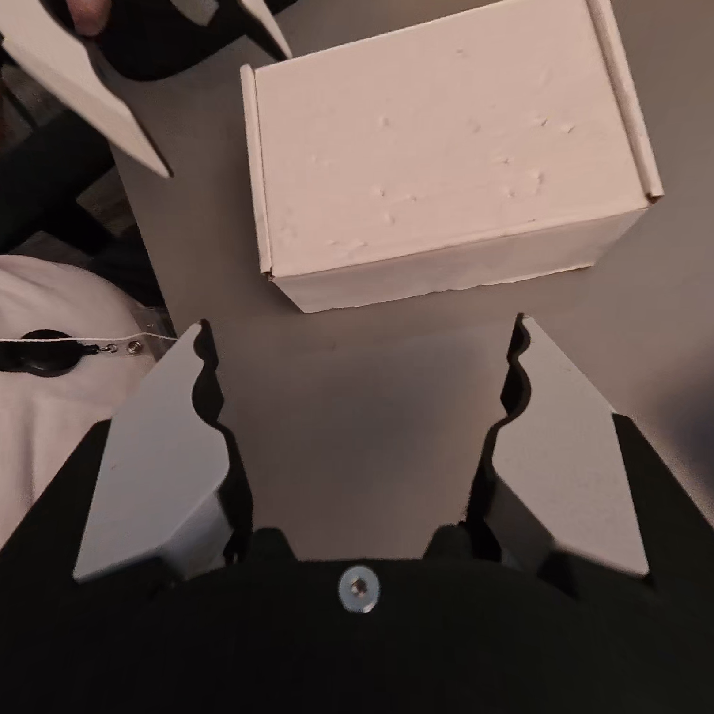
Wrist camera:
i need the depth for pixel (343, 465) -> 19 centimeters
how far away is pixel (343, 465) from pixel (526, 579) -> 14 centimeters
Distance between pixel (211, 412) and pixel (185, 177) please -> 19 centimeters
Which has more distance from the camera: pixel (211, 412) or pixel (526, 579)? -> pixel (211, 412)
